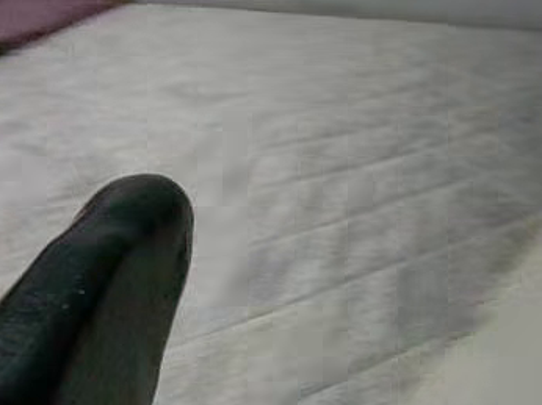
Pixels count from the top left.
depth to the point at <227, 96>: 97.8cm
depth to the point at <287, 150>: 80.6cm
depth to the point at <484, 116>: 88.2cm
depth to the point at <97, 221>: 8.4cm
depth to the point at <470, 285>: 56.1cm
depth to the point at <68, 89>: 101.8cm
